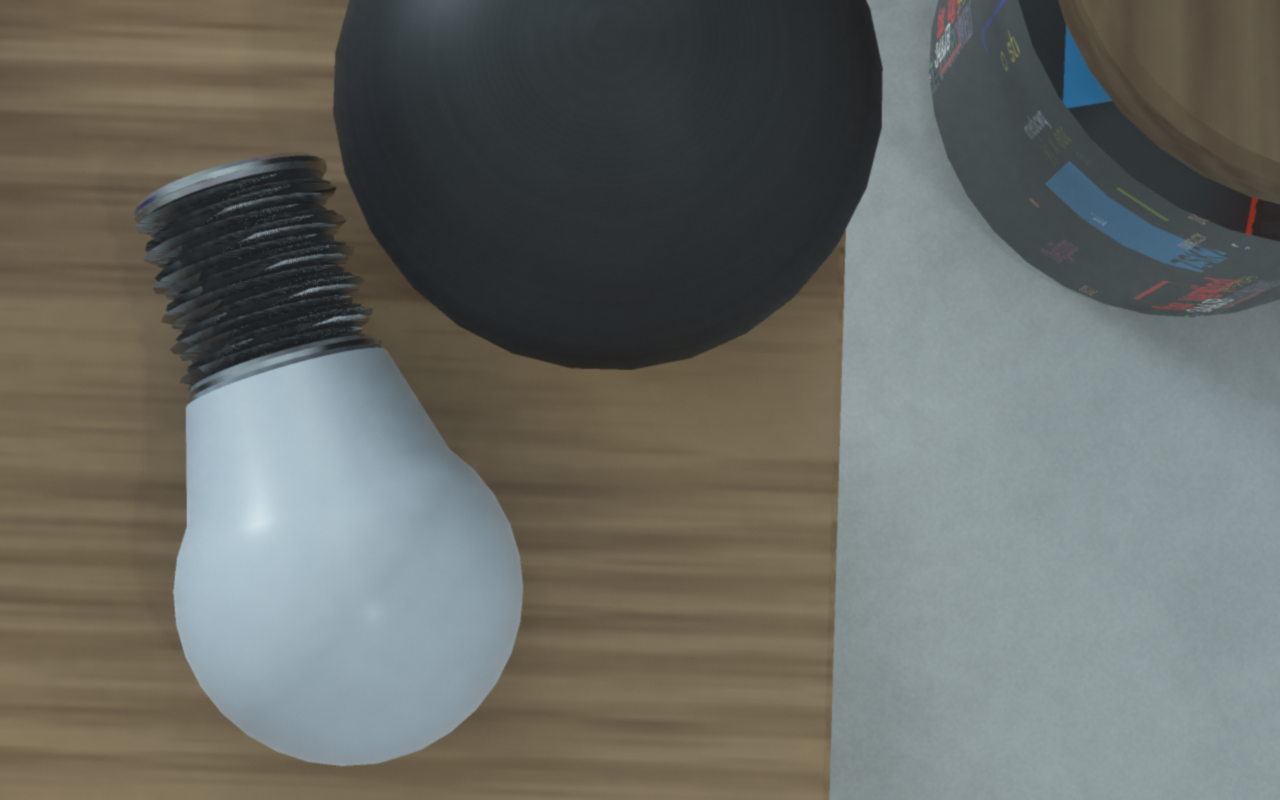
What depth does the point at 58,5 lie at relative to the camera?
1.079ft

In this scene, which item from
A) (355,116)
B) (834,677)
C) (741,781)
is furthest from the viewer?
(834,677)

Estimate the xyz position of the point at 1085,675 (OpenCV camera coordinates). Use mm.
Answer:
(75, 46, 404)

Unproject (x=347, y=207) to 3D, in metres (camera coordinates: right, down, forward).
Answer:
(-0.040, -0.026, 0.327)

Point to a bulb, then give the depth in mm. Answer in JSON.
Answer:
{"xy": [317, 486], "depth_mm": 285}

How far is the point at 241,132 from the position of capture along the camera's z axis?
32.8 centimetres

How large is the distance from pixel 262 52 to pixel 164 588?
74 millimetres

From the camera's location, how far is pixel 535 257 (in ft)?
0.89

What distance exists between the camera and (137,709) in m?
0.32

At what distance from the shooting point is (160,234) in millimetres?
296

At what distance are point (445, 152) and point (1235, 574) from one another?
7.56 inches

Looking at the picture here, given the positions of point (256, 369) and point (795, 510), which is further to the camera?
point (795, 510)

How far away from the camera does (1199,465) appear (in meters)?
0.41

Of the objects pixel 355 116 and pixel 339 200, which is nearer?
pixel 355 116

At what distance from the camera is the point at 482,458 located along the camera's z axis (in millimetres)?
324

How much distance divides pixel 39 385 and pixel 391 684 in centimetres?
7.5

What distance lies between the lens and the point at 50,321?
0.33 meters

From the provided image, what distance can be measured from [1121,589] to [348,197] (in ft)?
0.51
